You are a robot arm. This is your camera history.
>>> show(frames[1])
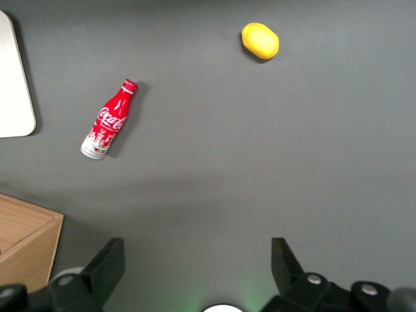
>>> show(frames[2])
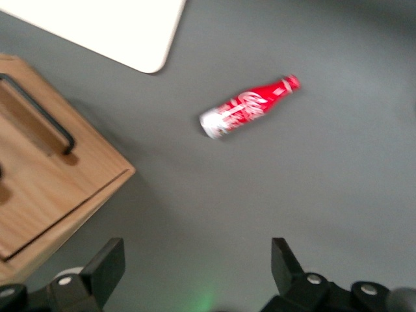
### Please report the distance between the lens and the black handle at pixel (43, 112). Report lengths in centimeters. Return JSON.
{"value_cm": 41.6}

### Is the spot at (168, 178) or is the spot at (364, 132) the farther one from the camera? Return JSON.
{"value": "spot at (168, 178)"}

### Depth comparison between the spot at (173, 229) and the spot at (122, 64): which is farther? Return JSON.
{"value": "spot at (173, 229)"}

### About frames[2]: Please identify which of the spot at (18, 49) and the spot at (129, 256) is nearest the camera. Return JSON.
{"value": "spot at (18, 49)"}

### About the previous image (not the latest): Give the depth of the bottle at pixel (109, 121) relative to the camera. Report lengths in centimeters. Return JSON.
{"value_cm": 52.4}

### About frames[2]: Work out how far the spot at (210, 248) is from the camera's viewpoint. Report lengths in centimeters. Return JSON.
{"value_cm": 61.6}

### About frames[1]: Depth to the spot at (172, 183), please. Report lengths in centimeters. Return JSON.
{"value_cm": 60.7}

